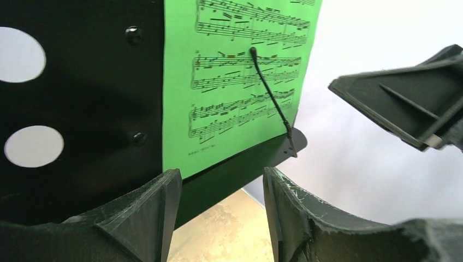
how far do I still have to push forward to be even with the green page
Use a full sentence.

The fingertips would draw even with the green page after a forward move of 6.8 centimetres.

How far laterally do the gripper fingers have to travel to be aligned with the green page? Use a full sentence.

The horizontal offset in the image from the tool tip to the green page is 0.3 centimetres left.

